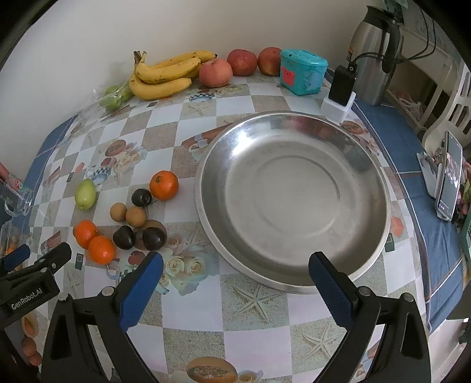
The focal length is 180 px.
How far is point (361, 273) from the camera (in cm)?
13.0
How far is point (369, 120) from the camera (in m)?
0.27
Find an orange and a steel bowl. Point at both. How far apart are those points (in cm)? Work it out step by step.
Orange: at (164, 182), depth ≈ 19.8 cm
Steel bowl: at (285, 186), depth ≈ 21.5 cm
Gap across the image ≈ 14.4 cm
Depth gap = 21.5 - 19.8 = 1.7 cm
Total distance = √(gap across the image² + depth gap²) = √(14.4² + 1.7²) = 14.5 cm
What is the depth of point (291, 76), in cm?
28.0
